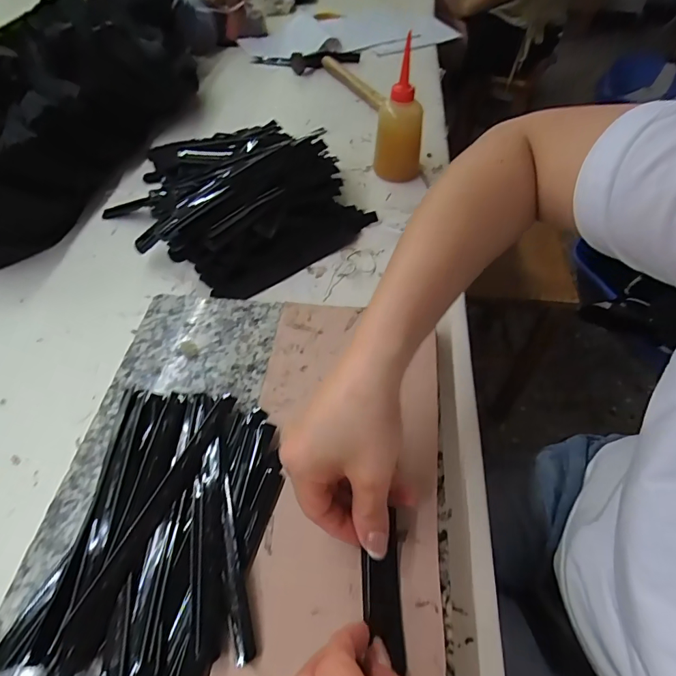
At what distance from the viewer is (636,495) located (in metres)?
0.253

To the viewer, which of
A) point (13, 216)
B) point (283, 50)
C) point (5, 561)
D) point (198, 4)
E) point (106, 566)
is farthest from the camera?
point (283, 50)

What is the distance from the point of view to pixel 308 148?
498mm

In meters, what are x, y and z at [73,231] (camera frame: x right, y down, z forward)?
(-0.323, -0.130, 0.529)

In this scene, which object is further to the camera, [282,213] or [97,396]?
[282,213]

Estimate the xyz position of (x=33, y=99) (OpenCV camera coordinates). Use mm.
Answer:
(-368, -288, 522)

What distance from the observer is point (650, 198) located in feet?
0.757

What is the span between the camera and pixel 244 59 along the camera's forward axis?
0.843 metres

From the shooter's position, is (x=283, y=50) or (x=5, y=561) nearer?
(x=5, y=561)

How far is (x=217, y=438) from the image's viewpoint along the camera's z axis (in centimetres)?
32.4

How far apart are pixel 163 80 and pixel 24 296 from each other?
1.226 ft

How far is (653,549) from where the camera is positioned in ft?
0.800

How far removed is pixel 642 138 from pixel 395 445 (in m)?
0.227

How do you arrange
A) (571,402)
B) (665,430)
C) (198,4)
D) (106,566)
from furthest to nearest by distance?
(571,402), (198,4), (106,566), (665,430)

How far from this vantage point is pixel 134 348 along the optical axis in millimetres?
390

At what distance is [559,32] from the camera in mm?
1401

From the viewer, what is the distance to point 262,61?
2.808 ft

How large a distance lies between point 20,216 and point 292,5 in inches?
32.98

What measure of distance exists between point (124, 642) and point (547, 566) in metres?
0.352

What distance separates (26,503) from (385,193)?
509 millimetres

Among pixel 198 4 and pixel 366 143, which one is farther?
pixel 198 4

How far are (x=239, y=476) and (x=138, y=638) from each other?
0.105 meters

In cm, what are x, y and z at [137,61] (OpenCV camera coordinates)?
(-27.5, -38.0, 59.0)
